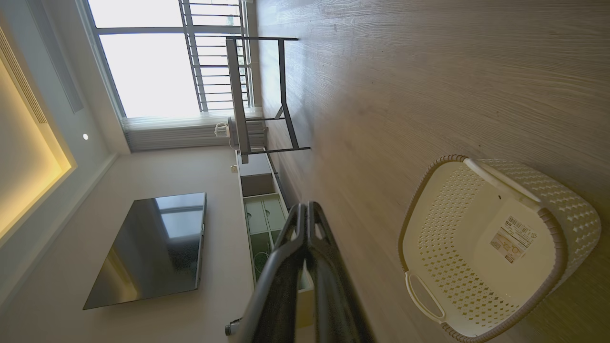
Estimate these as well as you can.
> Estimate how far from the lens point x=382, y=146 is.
Approximately 80.3 cm
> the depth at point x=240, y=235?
Approximately 196.7 cm
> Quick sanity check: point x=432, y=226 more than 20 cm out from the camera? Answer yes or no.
Yes
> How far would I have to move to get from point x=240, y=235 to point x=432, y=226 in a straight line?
Approximately 176.5 cm
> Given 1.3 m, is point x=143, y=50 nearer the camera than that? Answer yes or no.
No
